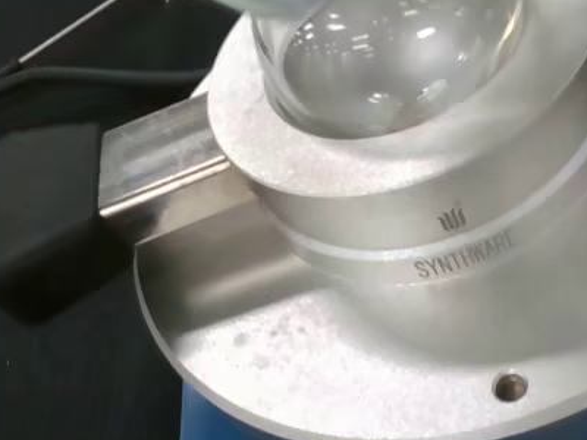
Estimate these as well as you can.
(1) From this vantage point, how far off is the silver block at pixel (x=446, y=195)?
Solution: The depth is 15.1 cm.
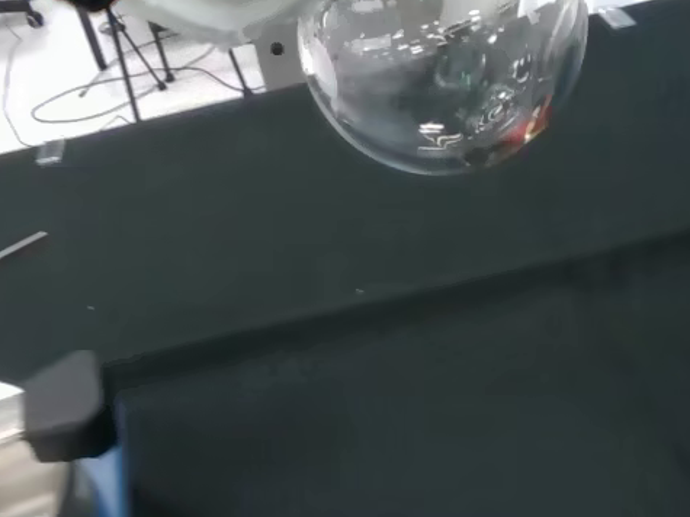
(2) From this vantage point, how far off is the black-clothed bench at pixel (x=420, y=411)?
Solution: The depth is 44.9 cm.
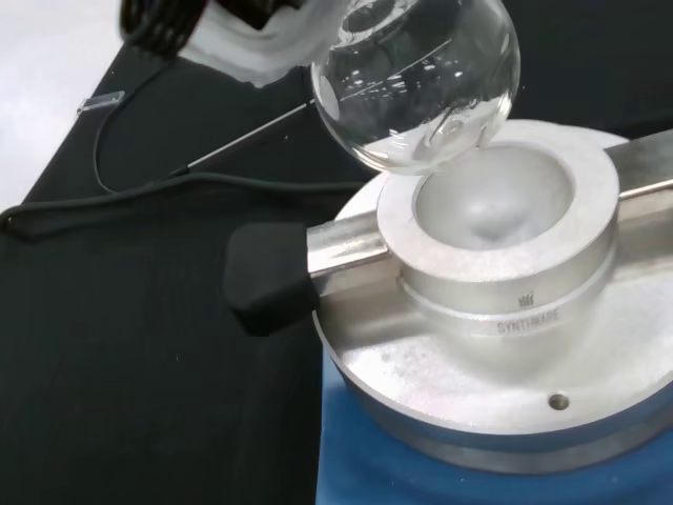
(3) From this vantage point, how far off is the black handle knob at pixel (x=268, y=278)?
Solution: The depth is 22.0 cm.
